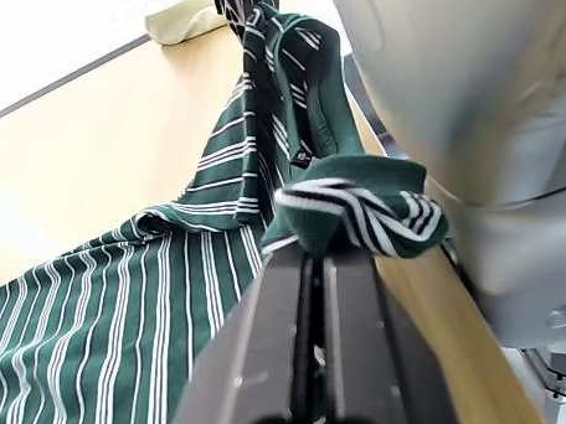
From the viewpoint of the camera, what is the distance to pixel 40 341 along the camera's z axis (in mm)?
272

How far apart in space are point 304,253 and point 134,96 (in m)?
0.560

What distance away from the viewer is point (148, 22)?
67.6cm

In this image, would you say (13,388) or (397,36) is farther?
(13,388)

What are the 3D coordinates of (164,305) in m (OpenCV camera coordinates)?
(-0.075, 0.060, 0.248)

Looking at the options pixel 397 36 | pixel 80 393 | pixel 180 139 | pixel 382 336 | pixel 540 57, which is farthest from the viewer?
pixel 180 139

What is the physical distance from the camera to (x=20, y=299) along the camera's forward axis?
320 mm

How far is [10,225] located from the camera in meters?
0.425

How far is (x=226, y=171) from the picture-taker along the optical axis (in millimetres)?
280

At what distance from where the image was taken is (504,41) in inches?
3.35

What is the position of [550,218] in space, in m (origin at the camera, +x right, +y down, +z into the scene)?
(0.114, 0.003, 0.153)

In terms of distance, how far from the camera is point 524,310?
0.579 ft

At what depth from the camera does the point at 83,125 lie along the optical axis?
55.4 cm

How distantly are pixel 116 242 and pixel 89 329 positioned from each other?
0.073 meters

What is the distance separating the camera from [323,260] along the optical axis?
79 millimetres

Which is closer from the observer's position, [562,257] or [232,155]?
[562,257]

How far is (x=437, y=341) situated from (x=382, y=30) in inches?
5.27

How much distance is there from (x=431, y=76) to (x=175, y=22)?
2.207 ft

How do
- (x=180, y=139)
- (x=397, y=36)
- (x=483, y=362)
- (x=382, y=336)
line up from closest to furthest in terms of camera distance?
(x=382, y=336), (x=397, y=36), (x=483, y=362), (x=180, y=139)

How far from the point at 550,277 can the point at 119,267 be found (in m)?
0.278

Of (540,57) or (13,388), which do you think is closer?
(540,57)

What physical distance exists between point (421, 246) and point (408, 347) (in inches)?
1.26

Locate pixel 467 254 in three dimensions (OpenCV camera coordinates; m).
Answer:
(0.088, 0.021, 0.174)
